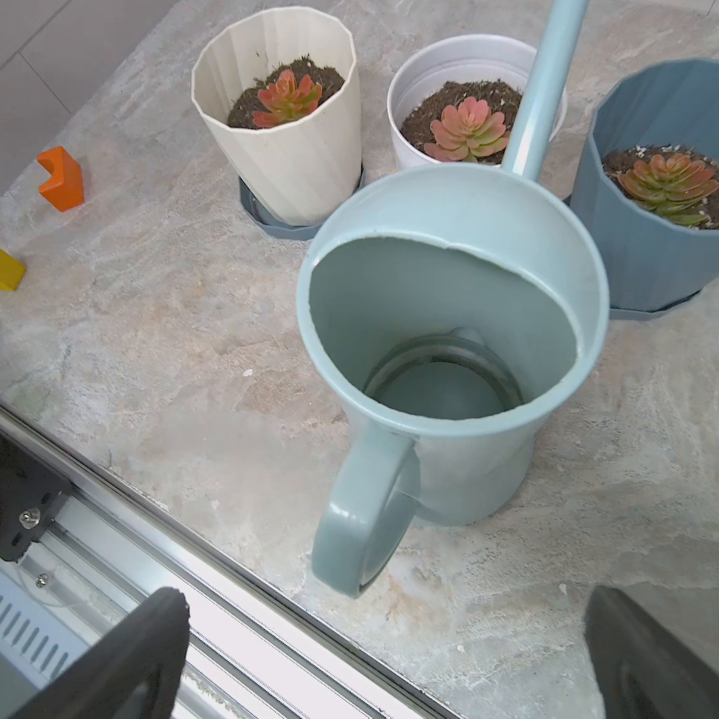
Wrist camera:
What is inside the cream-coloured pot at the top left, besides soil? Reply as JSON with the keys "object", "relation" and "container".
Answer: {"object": "reddish succulent", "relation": "in", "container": "cream-coloured pot"}
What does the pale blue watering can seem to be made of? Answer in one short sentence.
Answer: It seems to be made of smooth plastic.
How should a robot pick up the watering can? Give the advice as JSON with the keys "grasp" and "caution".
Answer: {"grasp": "close the gripper around the curved handle", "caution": "keep it upright and avoid knocking the plant pots with the long spout"}
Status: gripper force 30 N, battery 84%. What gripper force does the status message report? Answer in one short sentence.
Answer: The reported gripper force is 30 N.
lateral offset of the handle @ x=360, y=510 from the gripper fingers, in centimeters?
Answer: left: 0.9
Determine the axial distance between the fingertips and the handle @ x=360, y=510. (in centimeters) Number only.
Answer: 4.2
